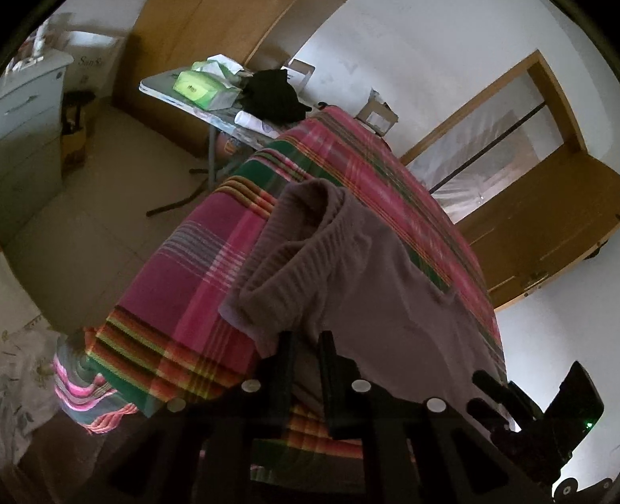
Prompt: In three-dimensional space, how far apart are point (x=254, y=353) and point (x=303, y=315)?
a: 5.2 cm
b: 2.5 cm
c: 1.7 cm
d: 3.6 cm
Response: d

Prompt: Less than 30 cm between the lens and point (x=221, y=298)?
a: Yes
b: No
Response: a

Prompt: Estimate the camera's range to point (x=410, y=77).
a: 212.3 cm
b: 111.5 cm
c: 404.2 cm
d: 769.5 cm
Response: b

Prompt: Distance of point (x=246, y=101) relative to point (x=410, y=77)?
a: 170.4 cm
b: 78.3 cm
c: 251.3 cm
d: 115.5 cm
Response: d

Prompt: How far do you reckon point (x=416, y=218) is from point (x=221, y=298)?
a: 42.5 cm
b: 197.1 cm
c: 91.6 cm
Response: a

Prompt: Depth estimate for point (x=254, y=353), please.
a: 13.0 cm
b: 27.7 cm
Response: a

